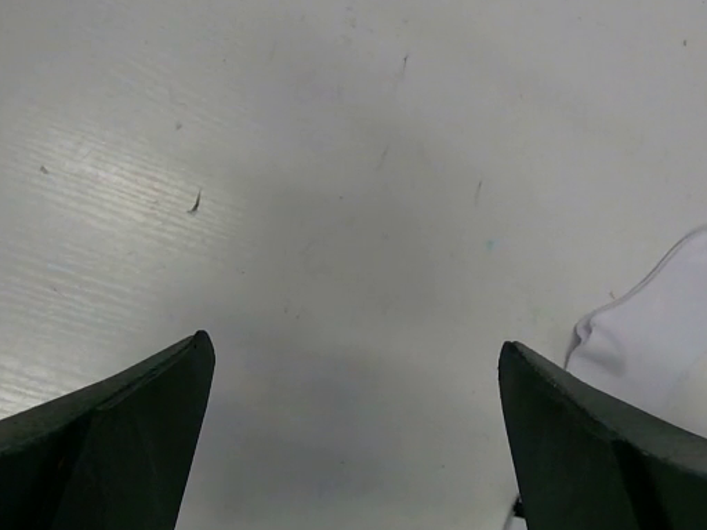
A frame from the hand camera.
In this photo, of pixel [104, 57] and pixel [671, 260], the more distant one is pixel [671, 260].
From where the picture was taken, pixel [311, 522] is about 11.8 in away.
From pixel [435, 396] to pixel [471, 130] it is 6.4 in.
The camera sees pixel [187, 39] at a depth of 11.1 in.
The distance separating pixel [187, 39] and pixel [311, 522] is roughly 10.5 in.
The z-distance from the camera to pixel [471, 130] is 13.0 in.
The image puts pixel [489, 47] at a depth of 13.2 in.
